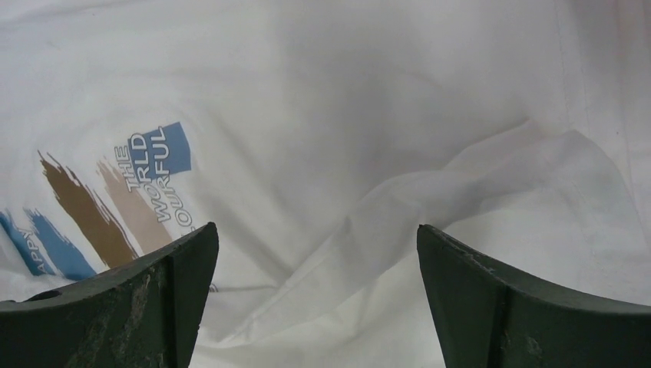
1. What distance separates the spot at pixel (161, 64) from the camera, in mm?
around 206 millimeters
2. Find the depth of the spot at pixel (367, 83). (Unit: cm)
around 17 centimeters
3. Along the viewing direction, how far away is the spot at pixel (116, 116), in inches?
around 9 inches
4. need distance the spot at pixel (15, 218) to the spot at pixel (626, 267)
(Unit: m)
around 0.43 meters
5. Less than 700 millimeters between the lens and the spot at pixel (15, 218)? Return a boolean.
true
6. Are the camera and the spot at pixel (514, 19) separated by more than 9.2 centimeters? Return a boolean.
true
